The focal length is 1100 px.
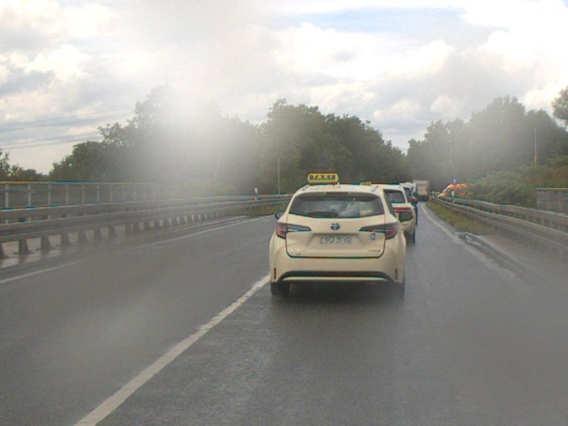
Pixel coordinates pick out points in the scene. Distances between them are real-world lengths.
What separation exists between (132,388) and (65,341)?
267cm

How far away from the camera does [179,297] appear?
14862 millimetres

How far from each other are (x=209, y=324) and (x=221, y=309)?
59.7 inches

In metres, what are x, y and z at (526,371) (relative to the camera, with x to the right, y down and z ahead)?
(1.94, 1.21, 8.72)

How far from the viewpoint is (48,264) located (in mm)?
20301

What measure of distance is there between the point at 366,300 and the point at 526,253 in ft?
28.3

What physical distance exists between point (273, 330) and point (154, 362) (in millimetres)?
2040

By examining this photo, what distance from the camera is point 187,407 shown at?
756cm

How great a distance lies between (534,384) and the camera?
8348 millimetres

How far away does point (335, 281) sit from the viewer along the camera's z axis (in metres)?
13.4

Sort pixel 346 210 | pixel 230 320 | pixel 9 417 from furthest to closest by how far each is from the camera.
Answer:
pixel 346 210
pixel 230 320
pixel 9 417

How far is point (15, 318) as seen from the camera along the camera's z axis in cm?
1279

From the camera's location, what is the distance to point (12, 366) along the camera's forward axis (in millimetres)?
9323

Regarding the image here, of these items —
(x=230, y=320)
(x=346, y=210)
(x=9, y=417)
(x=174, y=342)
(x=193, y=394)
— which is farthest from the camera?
(x=346, y=210)

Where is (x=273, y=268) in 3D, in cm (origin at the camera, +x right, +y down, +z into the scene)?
(-13, 66, 1367)

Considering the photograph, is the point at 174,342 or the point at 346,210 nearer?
the point at 174,342

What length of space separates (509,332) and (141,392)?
4.28 meters

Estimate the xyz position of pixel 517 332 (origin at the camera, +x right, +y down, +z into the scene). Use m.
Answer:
(2.33, 1.14, 10.88)

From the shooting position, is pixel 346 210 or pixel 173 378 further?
pixel 346 210

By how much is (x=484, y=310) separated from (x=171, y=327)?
12.3ft

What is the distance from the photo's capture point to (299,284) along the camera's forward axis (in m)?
13.7

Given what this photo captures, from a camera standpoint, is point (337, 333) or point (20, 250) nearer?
point (337, 333)

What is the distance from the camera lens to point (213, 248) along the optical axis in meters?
25.6
